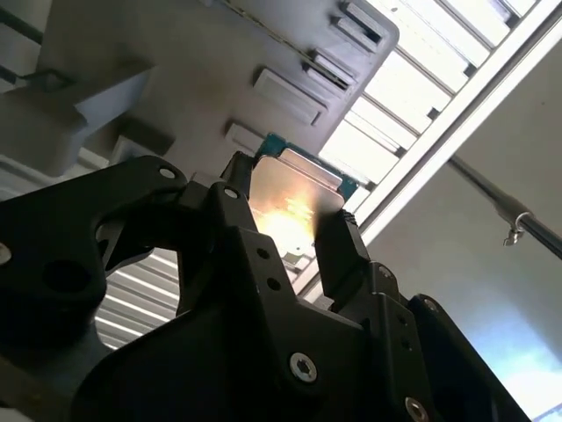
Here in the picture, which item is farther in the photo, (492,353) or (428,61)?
(492,353)

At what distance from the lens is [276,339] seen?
0.209 ft

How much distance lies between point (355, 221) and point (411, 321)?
0.189 feet

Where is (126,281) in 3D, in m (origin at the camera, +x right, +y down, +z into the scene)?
(-0.164, 0.076, 0.370)

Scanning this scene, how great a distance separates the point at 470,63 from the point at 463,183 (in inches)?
44.28

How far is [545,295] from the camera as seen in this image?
1556mm

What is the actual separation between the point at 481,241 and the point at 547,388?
48.74 inches

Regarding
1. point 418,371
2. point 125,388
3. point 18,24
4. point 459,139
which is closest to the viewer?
point 125,388

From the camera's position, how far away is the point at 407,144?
300mm

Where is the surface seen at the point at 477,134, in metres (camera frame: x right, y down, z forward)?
(0.665, -0.257, 1.163)

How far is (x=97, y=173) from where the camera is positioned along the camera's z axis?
90 millimetres

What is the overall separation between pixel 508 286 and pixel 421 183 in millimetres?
1543

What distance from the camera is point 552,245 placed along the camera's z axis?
392mm

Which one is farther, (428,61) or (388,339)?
(428,61)

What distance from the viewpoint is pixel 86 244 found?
0.227 ft

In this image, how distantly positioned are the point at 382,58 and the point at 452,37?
0.187 feet

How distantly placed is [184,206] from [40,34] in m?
0.242

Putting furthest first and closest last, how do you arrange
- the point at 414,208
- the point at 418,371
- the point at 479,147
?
the point at 414,208 → the point at 479,147 → the point at 418,371

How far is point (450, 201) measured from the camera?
1.300m

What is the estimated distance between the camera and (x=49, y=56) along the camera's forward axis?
25.2 centimetres

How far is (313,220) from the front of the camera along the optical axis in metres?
0.148

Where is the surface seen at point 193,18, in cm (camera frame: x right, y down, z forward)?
(-6.1, -13.4, 24.1)

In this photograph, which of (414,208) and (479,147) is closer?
(479,147)
